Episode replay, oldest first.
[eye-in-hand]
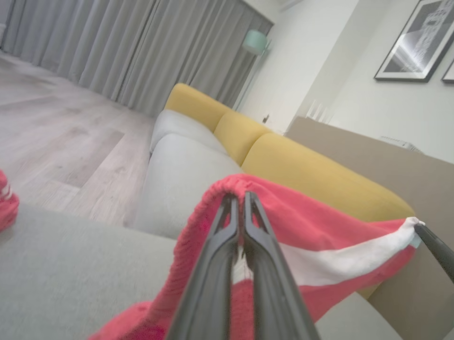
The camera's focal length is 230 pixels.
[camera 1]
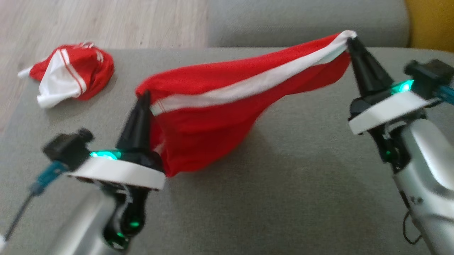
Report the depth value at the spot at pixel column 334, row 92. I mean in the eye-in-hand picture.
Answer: It's about 1.94 m away.
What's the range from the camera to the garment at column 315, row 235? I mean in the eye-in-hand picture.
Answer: Maybe 0.13 m.
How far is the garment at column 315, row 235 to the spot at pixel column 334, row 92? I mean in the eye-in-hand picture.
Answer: Around 2.12 m.
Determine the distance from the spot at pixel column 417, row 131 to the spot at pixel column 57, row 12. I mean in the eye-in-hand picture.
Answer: 3.98 m
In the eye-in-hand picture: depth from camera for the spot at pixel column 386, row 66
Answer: Roughly 1.56 m from the viewpoint.
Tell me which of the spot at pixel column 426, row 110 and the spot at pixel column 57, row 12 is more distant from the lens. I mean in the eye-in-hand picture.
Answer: The spot at pixel column 57, row 12, it's more distant.
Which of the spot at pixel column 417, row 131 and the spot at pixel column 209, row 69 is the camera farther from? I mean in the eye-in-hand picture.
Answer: The spot at pixel column 209, row 69 sits farther back.
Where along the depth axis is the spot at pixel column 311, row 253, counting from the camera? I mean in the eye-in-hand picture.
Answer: 0.13 m or so.
